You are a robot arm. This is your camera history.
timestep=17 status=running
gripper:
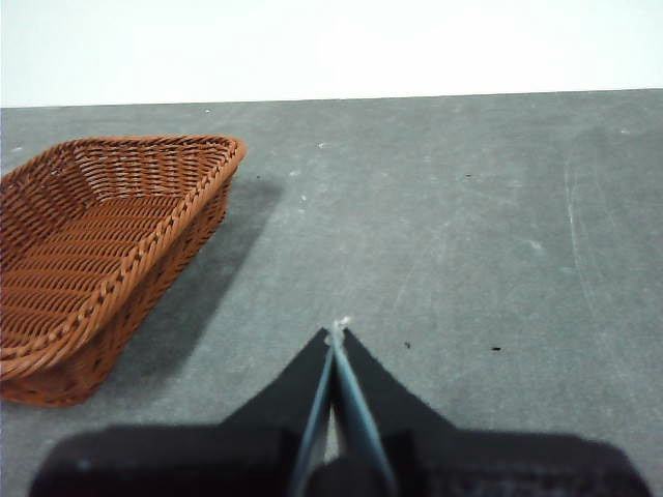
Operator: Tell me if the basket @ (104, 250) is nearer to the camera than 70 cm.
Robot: Yep.
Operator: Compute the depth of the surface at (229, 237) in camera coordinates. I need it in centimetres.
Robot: About 40.8 cm.
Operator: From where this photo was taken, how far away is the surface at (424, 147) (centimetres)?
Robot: About 54.5 cm.
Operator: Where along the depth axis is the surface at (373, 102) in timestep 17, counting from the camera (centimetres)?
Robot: About 70.0 cm.
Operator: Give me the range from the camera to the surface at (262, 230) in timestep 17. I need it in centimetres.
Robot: About 41.2 cm.
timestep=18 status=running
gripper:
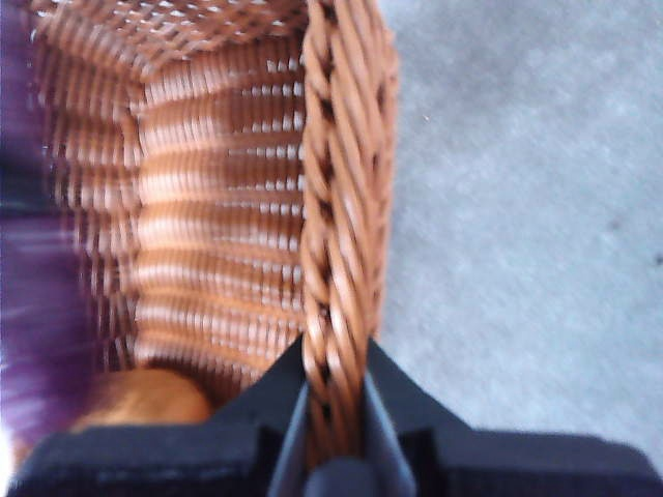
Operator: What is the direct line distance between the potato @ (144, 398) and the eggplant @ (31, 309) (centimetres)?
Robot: About 6.8 cm.
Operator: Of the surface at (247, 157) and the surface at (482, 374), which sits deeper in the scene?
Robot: The surface at (482, 374).
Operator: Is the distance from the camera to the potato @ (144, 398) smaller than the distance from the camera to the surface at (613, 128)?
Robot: Yep.
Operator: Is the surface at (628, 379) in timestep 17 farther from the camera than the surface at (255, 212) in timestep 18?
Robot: Yep.
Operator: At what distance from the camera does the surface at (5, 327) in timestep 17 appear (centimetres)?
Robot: About 32.2 cm.
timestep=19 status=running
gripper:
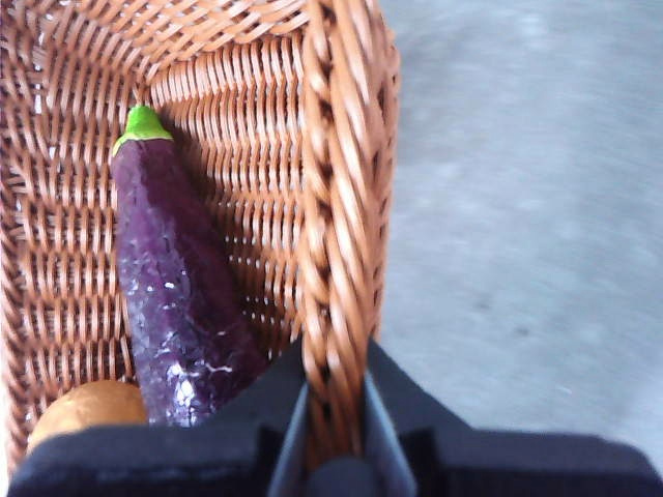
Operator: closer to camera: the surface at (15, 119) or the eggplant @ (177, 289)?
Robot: The eggplant @ (177, 289).
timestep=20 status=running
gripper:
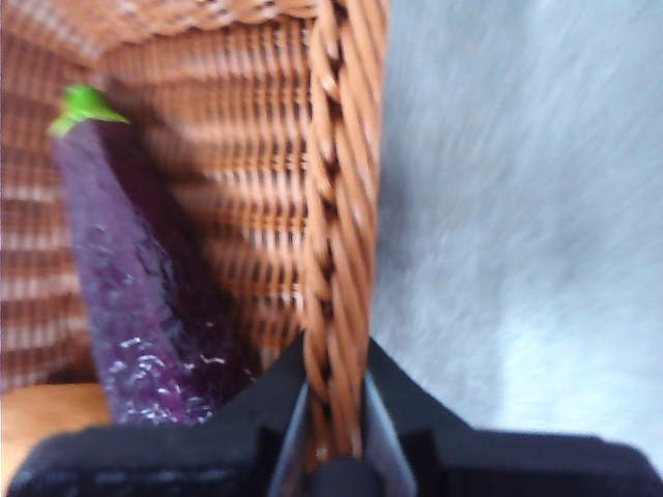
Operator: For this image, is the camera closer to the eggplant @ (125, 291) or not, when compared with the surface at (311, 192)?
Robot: Nope.
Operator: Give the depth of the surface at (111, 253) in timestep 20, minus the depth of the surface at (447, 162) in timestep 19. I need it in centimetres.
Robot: -12.1 cm.
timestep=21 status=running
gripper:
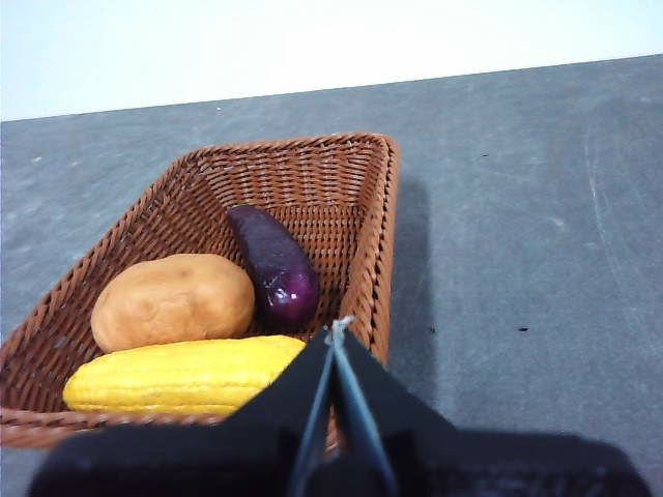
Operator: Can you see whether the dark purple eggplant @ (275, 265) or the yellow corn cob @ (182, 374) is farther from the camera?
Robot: The dark purple eggplant.
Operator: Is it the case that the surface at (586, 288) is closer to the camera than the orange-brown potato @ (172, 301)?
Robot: Nope.
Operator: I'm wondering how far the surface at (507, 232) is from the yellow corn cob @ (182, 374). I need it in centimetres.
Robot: About 25.7 cm.
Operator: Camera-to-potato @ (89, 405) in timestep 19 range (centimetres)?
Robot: About 17.1 cm.
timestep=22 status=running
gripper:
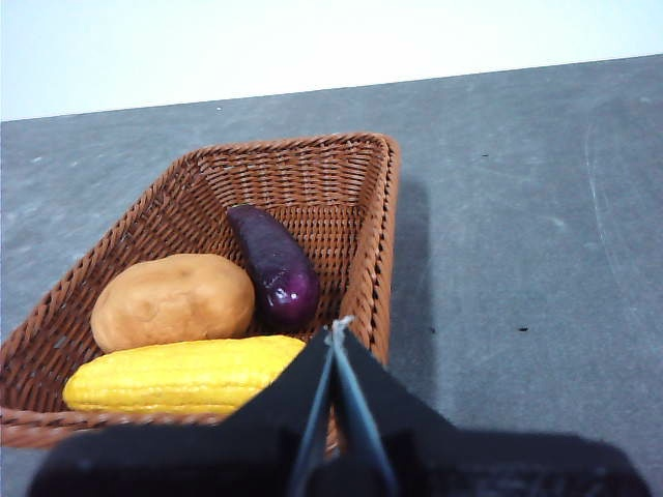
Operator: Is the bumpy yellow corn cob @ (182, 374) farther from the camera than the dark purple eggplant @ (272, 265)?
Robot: Nope.
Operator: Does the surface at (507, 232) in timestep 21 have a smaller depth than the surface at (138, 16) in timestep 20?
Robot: Nope.
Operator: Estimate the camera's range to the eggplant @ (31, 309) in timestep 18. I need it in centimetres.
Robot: About 19.7 cm.
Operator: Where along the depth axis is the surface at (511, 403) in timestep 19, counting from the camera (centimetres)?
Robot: About 25.0 cm.
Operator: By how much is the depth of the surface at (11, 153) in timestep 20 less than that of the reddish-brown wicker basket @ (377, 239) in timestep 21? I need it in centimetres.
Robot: 6.6 cm.
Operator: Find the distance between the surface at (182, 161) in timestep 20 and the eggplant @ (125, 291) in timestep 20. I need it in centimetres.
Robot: About 5.7 cm.
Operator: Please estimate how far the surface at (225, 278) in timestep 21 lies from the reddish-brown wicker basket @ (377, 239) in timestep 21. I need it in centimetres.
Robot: About 8.9 cm.
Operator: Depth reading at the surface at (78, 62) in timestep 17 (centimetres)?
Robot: About 73.6 cm.
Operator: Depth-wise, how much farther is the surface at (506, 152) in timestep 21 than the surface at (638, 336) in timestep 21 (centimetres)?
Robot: About 20.2 cm.
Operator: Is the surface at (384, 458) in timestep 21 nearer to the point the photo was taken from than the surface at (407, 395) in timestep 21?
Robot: Yep.
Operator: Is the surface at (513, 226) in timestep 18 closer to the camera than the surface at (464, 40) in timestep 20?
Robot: Nope.
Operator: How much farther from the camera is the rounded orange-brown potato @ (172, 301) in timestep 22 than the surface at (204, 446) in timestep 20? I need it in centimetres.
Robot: 18.1 cm.
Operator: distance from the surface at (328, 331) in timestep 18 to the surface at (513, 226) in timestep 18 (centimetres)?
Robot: About 18.5 cm.
